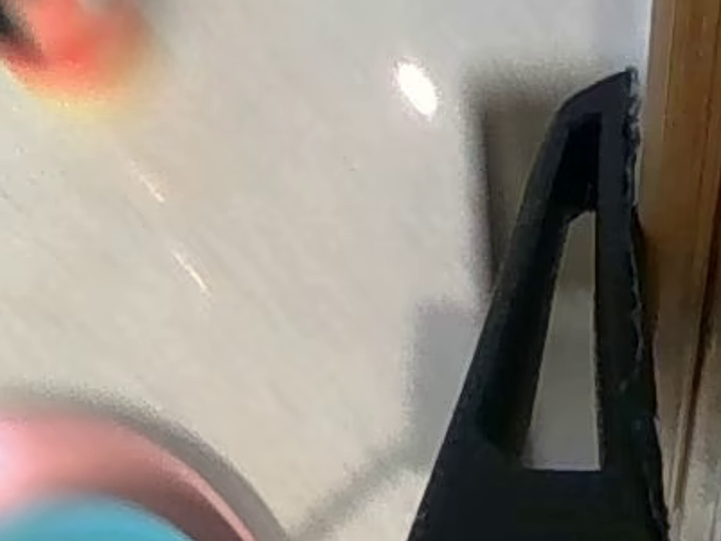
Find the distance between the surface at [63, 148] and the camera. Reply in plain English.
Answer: The surface at [63, 148] is at a depth of 0.470 m.
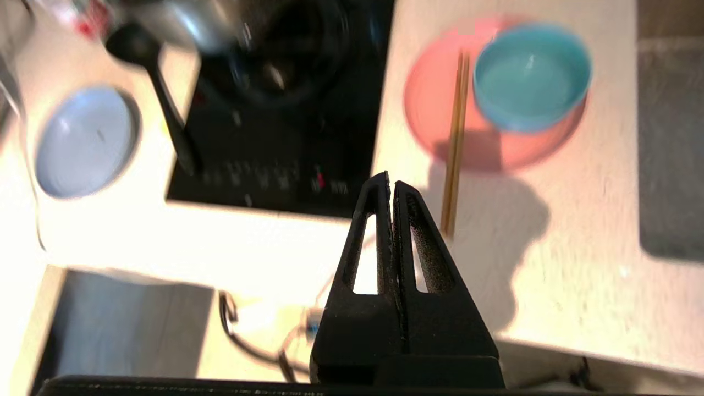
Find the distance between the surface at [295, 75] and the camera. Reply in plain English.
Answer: The surface at [295, 75] is at a depth of 0.502 m.
